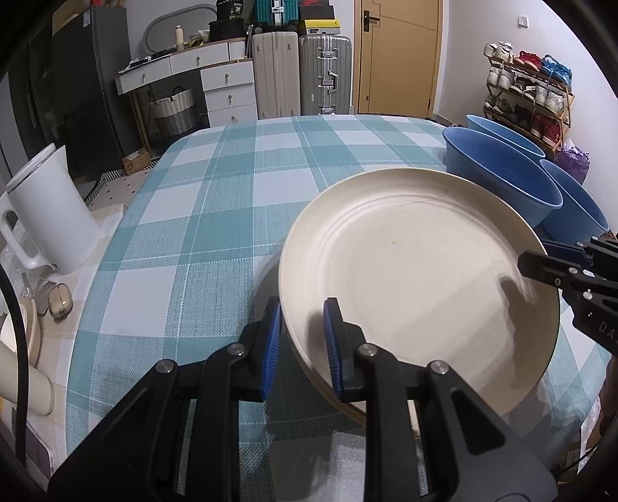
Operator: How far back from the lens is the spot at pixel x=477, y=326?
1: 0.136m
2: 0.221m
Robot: 1
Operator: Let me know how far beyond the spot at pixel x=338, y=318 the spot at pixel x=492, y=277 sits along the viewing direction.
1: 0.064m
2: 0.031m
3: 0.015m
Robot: 1
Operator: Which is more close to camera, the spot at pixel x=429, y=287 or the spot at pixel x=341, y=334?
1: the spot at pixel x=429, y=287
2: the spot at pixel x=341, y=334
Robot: 2
